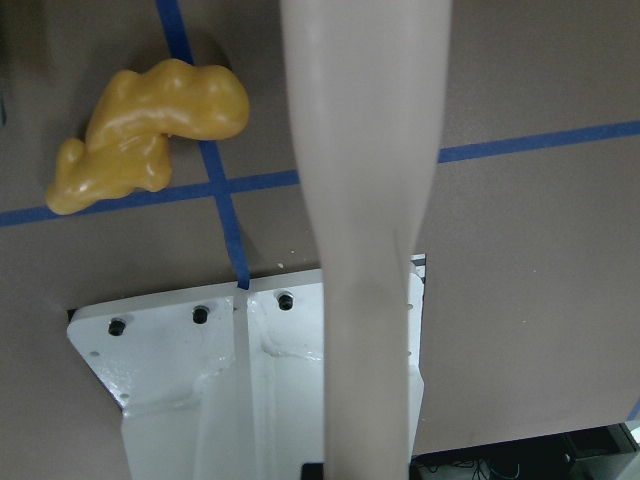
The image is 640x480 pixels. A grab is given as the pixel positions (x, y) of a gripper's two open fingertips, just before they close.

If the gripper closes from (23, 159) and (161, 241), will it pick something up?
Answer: No

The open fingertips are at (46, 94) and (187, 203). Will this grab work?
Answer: Yes

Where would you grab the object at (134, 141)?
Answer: [[74, 82], [188, 182]]

